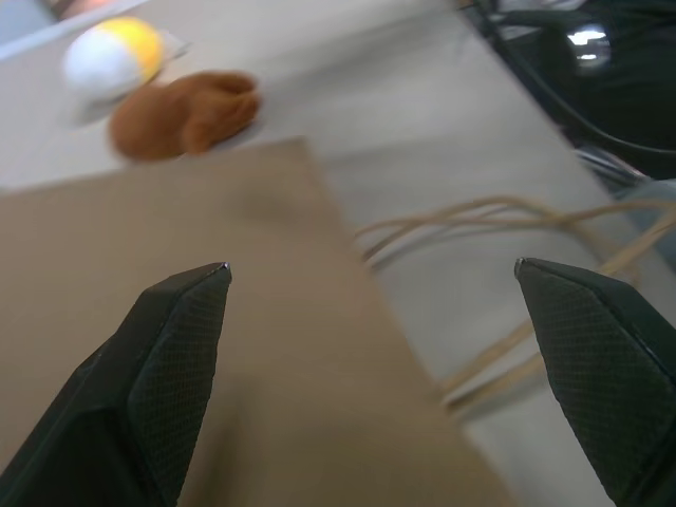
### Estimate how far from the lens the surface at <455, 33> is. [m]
~0.291 metres

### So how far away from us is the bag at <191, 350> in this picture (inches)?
~3.0 inches

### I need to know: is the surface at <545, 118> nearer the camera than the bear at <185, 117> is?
Yes

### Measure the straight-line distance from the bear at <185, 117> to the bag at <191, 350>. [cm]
~23.2 centimetres

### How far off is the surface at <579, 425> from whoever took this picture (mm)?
~77 millimetres

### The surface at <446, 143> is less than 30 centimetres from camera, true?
Yes

